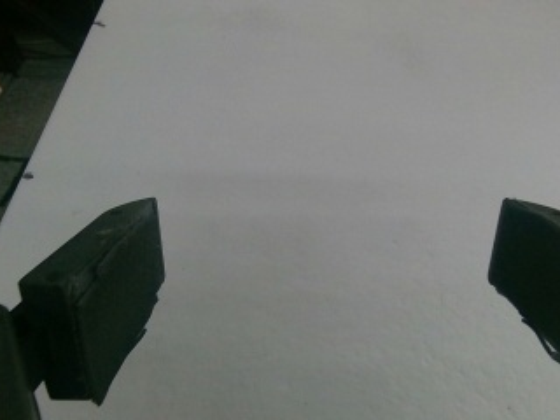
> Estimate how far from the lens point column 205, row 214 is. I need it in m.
It's about 0.167 meters away.
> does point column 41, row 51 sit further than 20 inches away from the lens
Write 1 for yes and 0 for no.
1
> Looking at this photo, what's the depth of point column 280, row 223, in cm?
Point column 280, row 223 sits about 16.8 centimeters away.
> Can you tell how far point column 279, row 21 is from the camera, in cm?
27.7 centimeters from the camera.
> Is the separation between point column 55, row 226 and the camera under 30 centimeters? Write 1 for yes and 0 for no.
1
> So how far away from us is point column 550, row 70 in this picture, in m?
0.275 meters, roughly.
